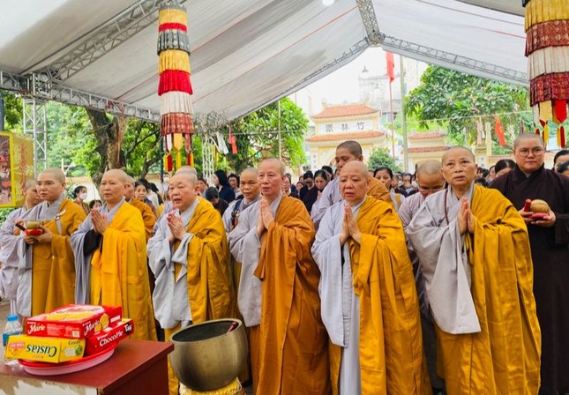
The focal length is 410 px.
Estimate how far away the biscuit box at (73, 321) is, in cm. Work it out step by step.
Opposite edges: (26, 320), (121, 320)
Physical span ≈ 33.3 cm
Span in pixels = 121 - 26 = 95 px
Depth = focal length × physical span / span in pixels = 410 × 33.3 / 95 = 143.7 cm
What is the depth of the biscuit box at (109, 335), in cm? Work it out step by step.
Opposite edges: (84, 351), (133, 325)
Physical span ≈ 20.2 cm
Span in pixels = √((133 - 84)² + (351 - 325)²) = 55 px
Depth = focal length × physical span / span in pixels = 410 × 20.2 / 55 = 150.6 cm
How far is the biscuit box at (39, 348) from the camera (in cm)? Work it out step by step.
Opposite edges: (5, 346), (84, 352)
Physical span ≈ 26.2 cm
Span in pixels = √((84 - 5)² + (352 - 346)²) = 79 px
Depth = focal length × physical span / span in pixels = 410 × 26.2 / 79 = 136.0 cm
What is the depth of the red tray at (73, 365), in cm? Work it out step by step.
Opposite edges: (20, 366), (114, 350)
Physical span ≈ 32.4 cm
Span in pixels = √((114 - 20)² + (366 - 350)²) = 95 px
Depth = focal length × physical span / span in pixels = 410 × 32.4 / 95 = 139.8 cm
